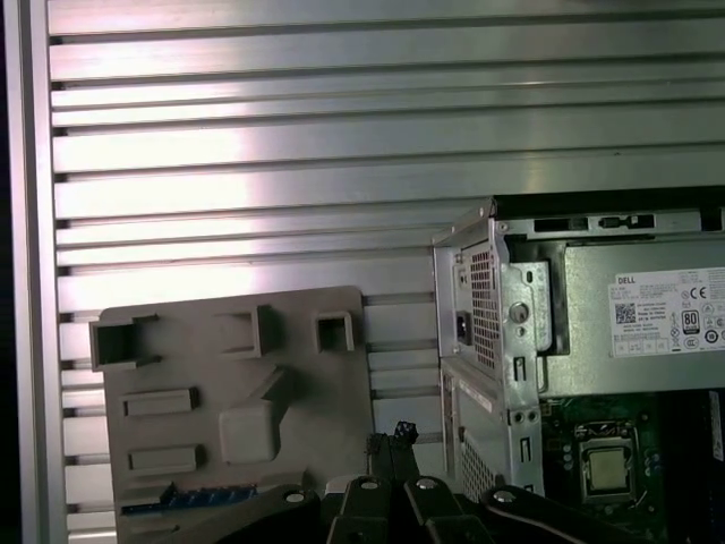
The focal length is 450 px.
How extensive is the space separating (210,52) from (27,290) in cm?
25.7

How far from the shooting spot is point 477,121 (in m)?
0.39

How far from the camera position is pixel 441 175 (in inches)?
15.25

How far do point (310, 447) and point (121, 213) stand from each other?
0.26m

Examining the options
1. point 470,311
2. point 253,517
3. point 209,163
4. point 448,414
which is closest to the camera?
point 253,517

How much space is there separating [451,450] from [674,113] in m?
0.35

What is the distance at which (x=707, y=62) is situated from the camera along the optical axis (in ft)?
1.30

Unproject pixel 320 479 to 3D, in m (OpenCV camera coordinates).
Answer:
(-0.035, 0.168, 0.370)

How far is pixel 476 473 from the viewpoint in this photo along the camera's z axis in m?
0.27

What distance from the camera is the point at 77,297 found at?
378mm

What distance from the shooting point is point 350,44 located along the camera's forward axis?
389mm

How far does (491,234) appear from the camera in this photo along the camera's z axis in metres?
0.22

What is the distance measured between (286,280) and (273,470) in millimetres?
158

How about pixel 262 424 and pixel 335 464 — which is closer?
pixel 262 424

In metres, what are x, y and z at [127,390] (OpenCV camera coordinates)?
(-0.195, 0.094, 0.369)

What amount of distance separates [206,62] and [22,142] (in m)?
0.17

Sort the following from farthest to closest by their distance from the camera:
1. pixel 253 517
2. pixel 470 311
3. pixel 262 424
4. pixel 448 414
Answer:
pixel 448 414 > pixel 470 311 > pixel 262 424 > pixel 253 517

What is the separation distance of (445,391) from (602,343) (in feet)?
0.51

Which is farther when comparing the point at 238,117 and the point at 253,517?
the point at 238,117

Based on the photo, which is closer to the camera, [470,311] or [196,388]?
[470,311]

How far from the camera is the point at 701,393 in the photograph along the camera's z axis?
14.04 inches

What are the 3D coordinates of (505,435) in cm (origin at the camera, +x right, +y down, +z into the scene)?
(6.9, 7.6, 21.4)

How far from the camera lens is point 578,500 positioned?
14.21 inches
